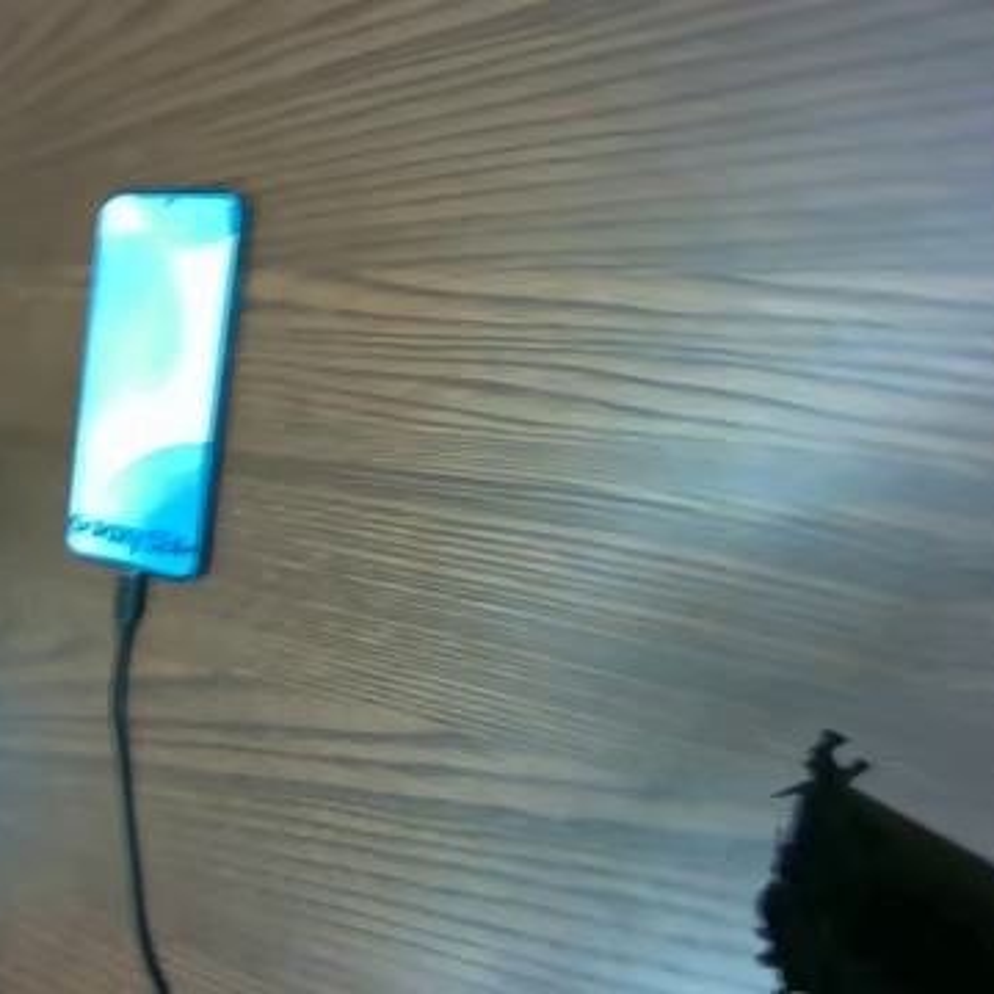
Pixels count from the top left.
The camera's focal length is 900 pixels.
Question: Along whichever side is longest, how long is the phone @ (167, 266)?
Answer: Around 15.6 centimetres

